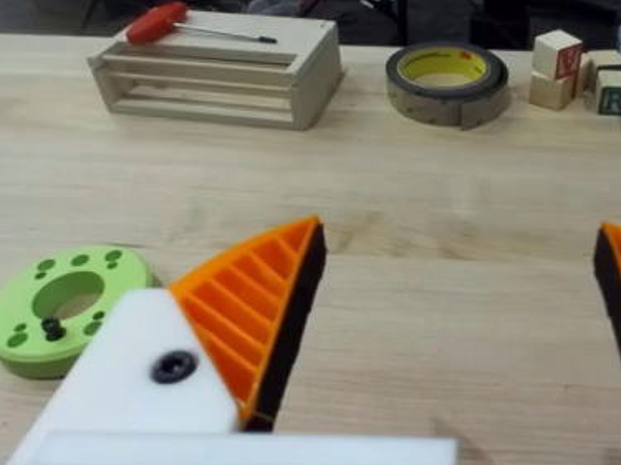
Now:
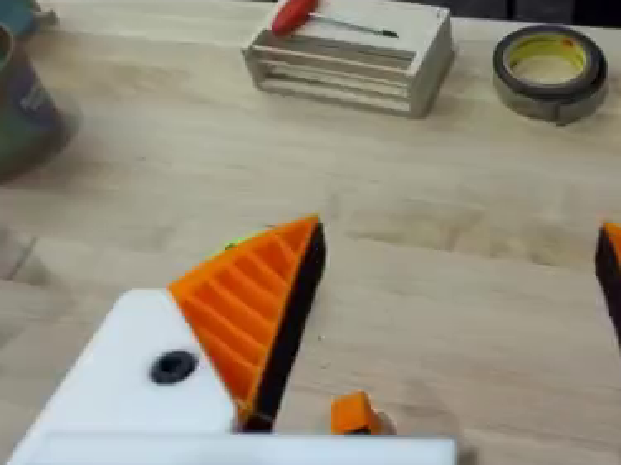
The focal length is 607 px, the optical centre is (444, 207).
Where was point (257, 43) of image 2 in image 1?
[109, 53]
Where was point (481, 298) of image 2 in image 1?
[385, 301]
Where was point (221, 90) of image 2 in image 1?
[64, 115]
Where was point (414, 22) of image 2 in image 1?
[295, 32]
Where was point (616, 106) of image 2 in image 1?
[522, 111]
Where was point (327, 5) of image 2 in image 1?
[193, 20]
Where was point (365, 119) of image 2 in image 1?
[240, 134]
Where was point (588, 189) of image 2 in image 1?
[502, 184]
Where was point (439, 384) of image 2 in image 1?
[334, 406]
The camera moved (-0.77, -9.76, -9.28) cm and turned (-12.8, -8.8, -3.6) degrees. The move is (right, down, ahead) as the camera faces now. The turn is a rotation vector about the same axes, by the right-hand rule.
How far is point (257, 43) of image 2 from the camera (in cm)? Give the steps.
Same point in image 1: (109, 53)
Lens distortion: small
Without the rotation = (109, 53) rotated by (12.8, 8.8, 3.6) degrees = (214, -105)
Shift in y = -105 - 43 = -148 px
Pixels from centre = -105 - 207 = -312 px
Depth = (focal length * move down - pixels from centre * move ahead) / shift = (607 * (-9.76) - (-312) * (-9.28)) / (-148) = (-5924.32 - 2895.36) / (-148) = -8819.68 / (-148) = 59.6 cm
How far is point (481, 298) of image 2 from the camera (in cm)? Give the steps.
Same point in image 1: (385, 301)
Lens distortion: small
Without the rotation = (385, 301) rotated by (12.8, 8.8, 3.6) degrees = (477, 163)
Shift in y = 163 - 298 = -135 px
Pixels from centre = 163 - 207 = -44 px
Depth = (focal length * move down - pixels from centre * move ahead) / shift = (607 * (-9.76) - (-44) * (-9.28)) / (-135) = (-5924.32 - 408.32) / (-135) = -6332.64 / (-135) = 46.9 cm
